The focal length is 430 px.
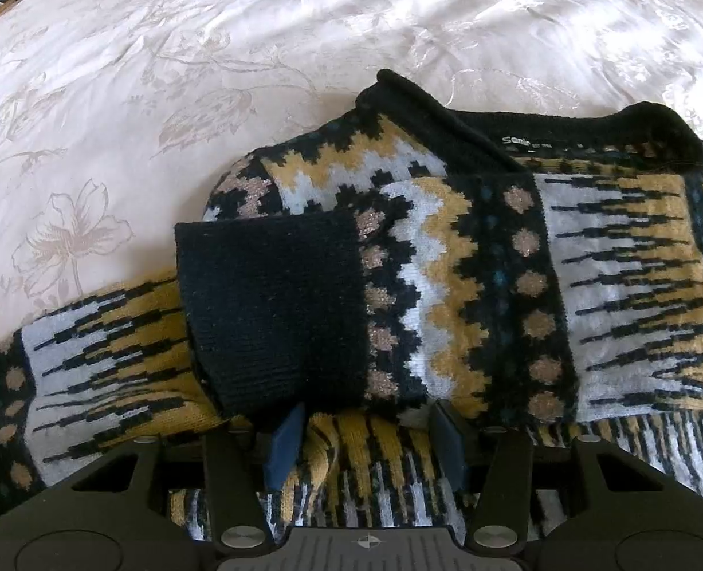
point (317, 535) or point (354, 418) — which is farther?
point (354, 418)

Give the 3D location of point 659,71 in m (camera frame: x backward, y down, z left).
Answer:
(-0.238, -0.174, -0.239)

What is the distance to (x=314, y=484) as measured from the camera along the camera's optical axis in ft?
0.380

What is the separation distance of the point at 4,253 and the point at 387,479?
22.3 cm

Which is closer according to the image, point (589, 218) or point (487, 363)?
point (487, 363)

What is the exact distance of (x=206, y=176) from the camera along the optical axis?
18.6 cm

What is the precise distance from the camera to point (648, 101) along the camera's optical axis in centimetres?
21.5

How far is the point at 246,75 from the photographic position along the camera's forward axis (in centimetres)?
23.0

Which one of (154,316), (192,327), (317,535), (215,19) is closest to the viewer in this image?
(317,535)

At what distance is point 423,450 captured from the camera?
122 mm

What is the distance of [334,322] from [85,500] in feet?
0.297

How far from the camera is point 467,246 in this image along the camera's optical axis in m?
0.148

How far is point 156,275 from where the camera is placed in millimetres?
155

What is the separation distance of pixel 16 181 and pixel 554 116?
323mm

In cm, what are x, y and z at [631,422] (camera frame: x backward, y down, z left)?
(-11.7, 4.6, -9.6)

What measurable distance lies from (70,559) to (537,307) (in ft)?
0.486

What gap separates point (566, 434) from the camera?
0.390 ft

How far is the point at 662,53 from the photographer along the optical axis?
0.257 meters

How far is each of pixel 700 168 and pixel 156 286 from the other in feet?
0.906

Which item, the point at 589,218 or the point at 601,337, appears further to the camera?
the point at 589,218

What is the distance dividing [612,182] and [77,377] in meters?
0.245

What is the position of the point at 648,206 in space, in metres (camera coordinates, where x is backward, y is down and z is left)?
(-0.161, -0.039, -0.138)

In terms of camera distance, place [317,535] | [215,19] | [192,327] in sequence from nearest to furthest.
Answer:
[317,535]
[192,327]
[215,19]
